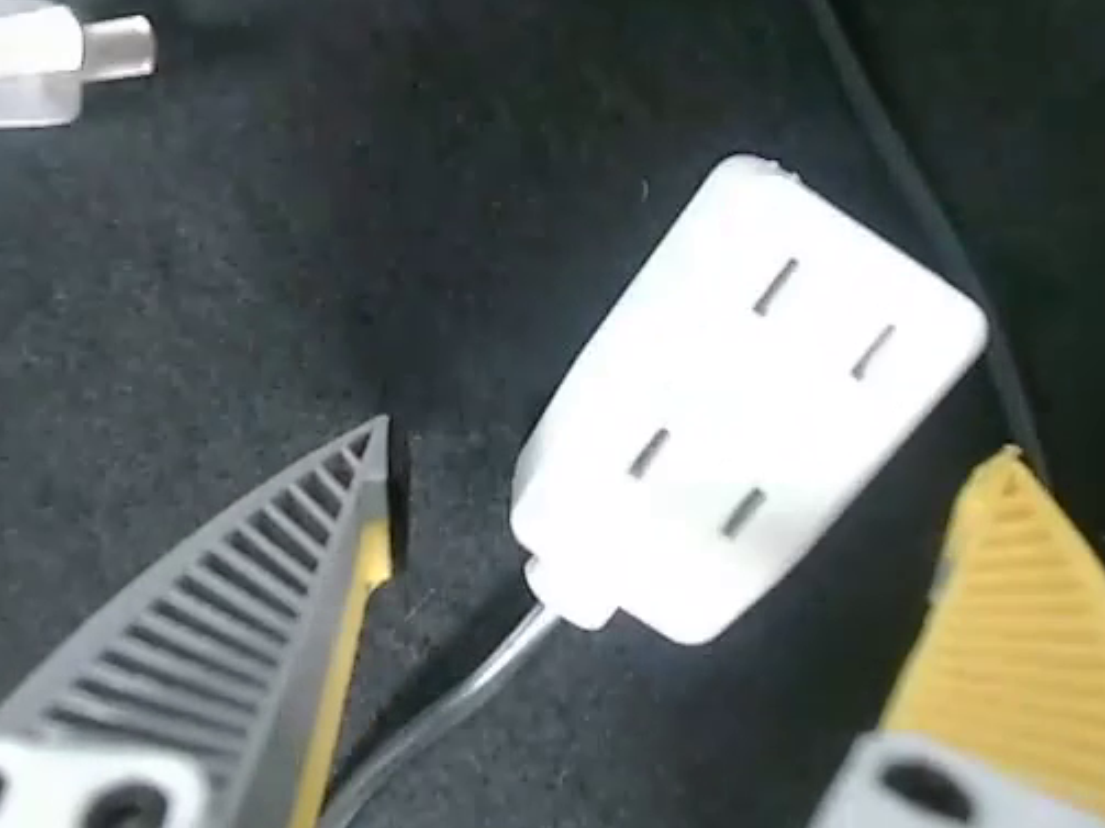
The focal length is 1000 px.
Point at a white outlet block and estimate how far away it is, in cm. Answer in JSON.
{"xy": [778, 345], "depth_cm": 10.4}
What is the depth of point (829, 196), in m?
0.118
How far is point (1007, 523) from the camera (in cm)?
10.5
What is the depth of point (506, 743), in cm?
14.0
